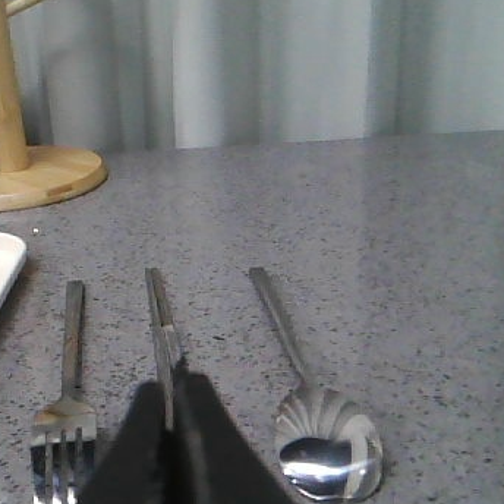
**Question:** How far would my fingertips travel in a straight line to get to the spoon at (327, 443) (mm)? Roughly is fine.
**Answer:** 151 mm

**Question:** Could you tell me the side and height adjustment to line the gripper up with the fork at (66, 434) (mm)? Roughly is fine.
**Answer:** left by 37 mm, down by 84 mm

**Question:** Is my end effector aligned on the chopsticks at (158, 317) inside 50 mm? Write 1 for yes and 0 for no.
**Answer:** 0

**Question:** how far ahead along the gripper direction is the chopsticks at (158, 317)
Give it in mm. Roughly is fine.
**Answer:** 223 mm

**Question:** Along the direction of approach, how far does the fork at (66, 434) lie ahead of the tips (mm)? Roughly is fine.
**Answer:** 115 mm

